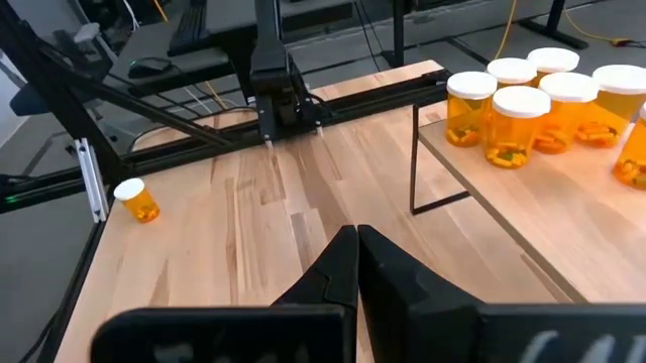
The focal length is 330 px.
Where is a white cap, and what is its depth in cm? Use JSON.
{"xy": [512, 71], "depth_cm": 32.0}
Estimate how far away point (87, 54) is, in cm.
225.1
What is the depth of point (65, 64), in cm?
51.4
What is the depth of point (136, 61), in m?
0.895
